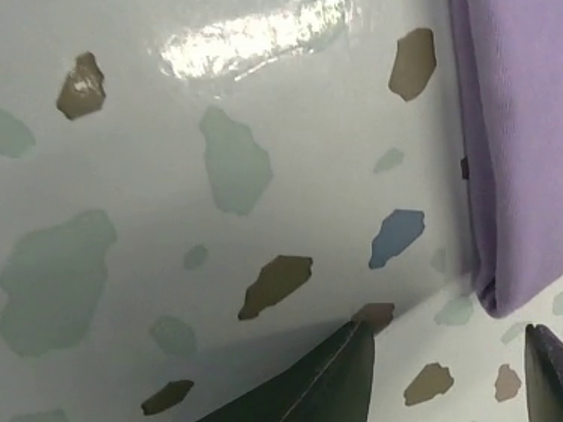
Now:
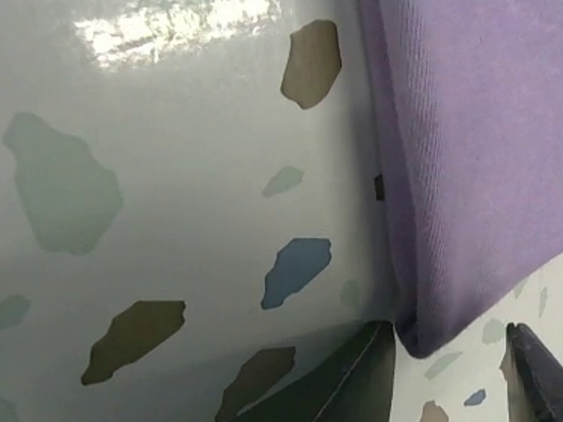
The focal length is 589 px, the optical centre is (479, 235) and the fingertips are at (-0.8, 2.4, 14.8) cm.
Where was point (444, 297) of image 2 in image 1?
[519, 264]
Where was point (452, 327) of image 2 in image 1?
[525, 293]
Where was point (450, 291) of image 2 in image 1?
[524, 259]
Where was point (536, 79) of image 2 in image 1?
out of view
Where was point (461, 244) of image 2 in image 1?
[534, 217]
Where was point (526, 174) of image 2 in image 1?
out of view
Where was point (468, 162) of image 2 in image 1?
[541, 144]
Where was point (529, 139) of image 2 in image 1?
out of view
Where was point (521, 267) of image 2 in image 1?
out of view
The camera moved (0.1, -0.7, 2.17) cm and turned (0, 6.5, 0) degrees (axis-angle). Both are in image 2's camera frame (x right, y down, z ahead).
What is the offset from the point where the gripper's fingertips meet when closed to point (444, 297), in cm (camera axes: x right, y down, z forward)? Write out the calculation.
Match in image 1: (519, 264)
Lens distortion: small
Without the rotation = (519, 264) rotated by (0, -6.5, 0) degrees = (452, 264)
Parallax in y = 264 - 297 = -33 px
Pixels from centre = 264 - 235 = 29 px
Depth = (focal length · move down - pixels from centre · move ahead) / parallax = (589 · (-0.7) - 29 · 2.17) / (-33) = (-412.3 - 62.93) / (-33) = -475.23 / (-33) = 14.4 cm
Right of the camera = (x - centre x) · depth / focal length = (444 - 479) · 14.4 / 589 = -0.9 cm
Down from the camera = (y - centre y) · depth / focal length = (297 - 235) · 14.4 / 589 = 1.5 cm
From the fingertips = (right, down, depth) - fingertips = (-0.9, 1.5, 14.4) - (-0.8, 2.4, 14.8) = (-0.1, -0.9, -0.4) cm
Between the fingers? yes
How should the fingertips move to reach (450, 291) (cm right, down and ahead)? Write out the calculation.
Match in image 1: (524, 259)
Lens distortion: small
Without the rotation = (524, 259) rotated by (0, -6.5, 0) degrees = (457, 259)
Parallax in y = 259 - 291 = -32 px
Pixels from centre = 259 - 235 = 24 px
Depth = (focal length · move down - pixels from centre · move ahead) / parallax = (589 · (-0.7) - 24 · 2.17) / (-32) = (-412.3 - 52.08) / (-32) = -464.38 / (-32) = 14.5 cm
Right of the camera = (x - centre x) · depth / focal length = (450 - 479) · 14.5 / 589 = -0.7 cm
Down from the camera = (y - centre y) · depth / focal length = (291 - 235) · 14.5 / 589 = 1.4 cm
From the fingertips = (right, down, depth) - fingertips = (-0.7, 1.4, 14.5) - (-0.8, 2.4, 14.8) = (0.1, -1.0, -0.3) cm
Between the fingers? maybe
